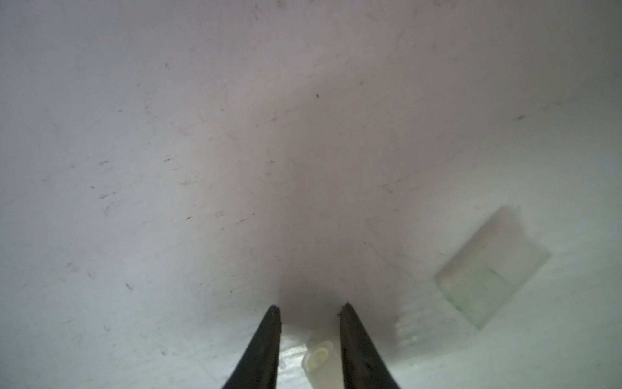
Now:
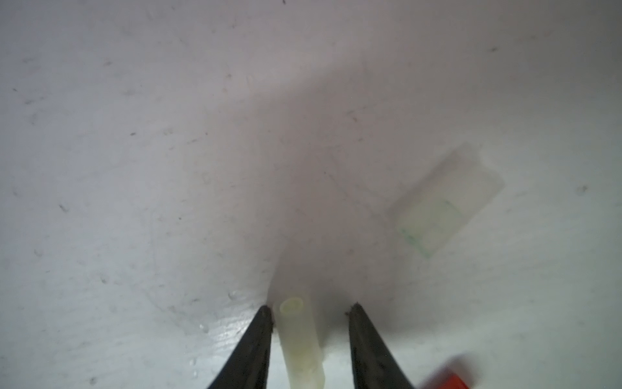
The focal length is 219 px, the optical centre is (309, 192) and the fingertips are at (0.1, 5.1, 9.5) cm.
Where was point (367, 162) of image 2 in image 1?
[405, 230]
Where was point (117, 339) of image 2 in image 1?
out of view
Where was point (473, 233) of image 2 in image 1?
[523, 301]
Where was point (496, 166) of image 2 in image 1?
[540, 232]
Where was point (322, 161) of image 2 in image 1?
[360, 231]
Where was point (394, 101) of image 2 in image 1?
[427, 172]
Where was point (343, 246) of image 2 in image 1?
[388, 313]
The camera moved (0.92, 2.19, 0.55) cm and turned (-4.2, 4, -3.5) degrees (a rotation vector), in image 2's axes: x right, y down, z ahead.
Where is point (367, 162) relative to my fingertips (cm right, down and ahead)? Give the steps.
Same point in image 1: (405, 230)
Lens distortion: small
With the camera's turn undone = (405, 230) rotated by (4.2, -4, 3.5) degrees = (384, 218)
Disparity in y = 218 - 162 = 56 px
Pixels from centre = 218 - 192 = 26 px
Depth = (focal length * move down - pixels from centre * move ahead) / disparity = (219 * 2.19 - 26 * 0.55) / 56 = (479.61 - 14.3) / 56 = 465.31 / 56 = 8.3 cm
Right of the camera = (x - centre x) * depth / focal length = (367 - 309) * 8.3 / 219 = 2.2 cm
Down from the camera = (y - centre y) * depth / focal length = (162 - 192) * 8.3 / 219 = -1.1 cm
From the fingertips = (right, down, depth) - fingertips = (2.2, -1.1, 8.3) - (0.1, 5.1, 9.5) = (2.1, -6.2, -1.2) cm
Between the fingers? no
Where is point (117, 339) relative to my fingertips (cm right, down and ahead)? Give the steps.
Same point in image 1: out of view, so can't triangulate
Depth: about 10.0 cm
Right of the camera: about -8.8 cm
Down from the camera: about 6.3 cm
From the fingertips = (right, down, depth) - fingertips = (-8.8, 6.3, 10.0) - (0.1, 5.1, 9.5) = (-8.9, 1.2, 0.5) cm
Between the fingers? no
